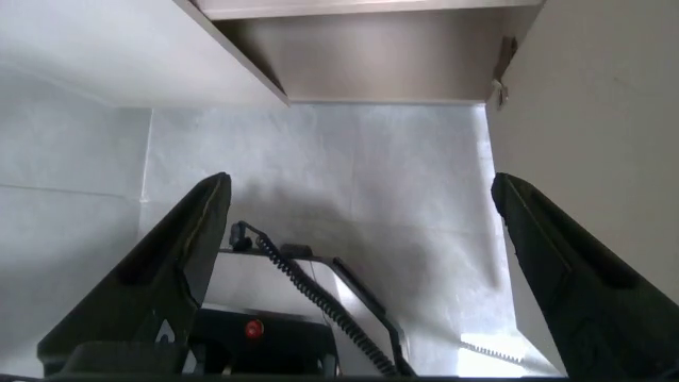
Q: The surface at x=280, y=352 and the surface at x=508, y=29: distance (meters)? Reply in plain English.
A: The real-world distance between the surface at x=280, y=352 and the surface at x=508, y=29 is approximately 0.591 metres.
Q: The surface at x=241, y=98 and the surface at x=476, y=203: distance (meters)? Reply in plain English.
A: The real-world distance between the surface at x=241, y=98 and the surface at x=476, y=203 is approximately 0.509 metres.
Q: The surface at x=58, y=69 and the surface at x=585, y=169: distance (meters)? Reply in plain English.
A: The real-world distance between the surface at x=58, y=69 and the surface at x=585, y=169 is approximately 0.747 metres.
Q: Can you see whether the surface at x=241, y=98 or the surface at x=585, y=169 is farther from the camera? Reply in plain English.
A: Of the surface at x=241, y=98 and the surface at x=585, y=169, the more remote from the camera is the surface at x=241, y=98.
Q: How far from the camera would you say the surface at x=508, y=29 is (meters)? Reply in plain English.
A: The surface at x=508, y=29 has a depth from the camera of 0.499 metres.
